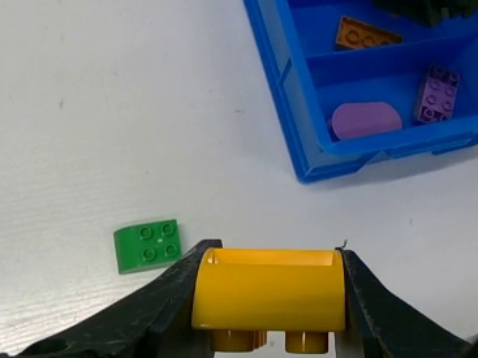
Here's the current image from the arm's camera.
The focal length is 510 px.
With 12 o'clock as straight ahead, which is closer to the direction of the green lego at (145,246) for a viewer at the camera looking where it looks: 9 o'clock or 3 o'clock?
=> 9 o'clock
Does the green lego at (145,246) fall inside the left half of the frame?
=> yes
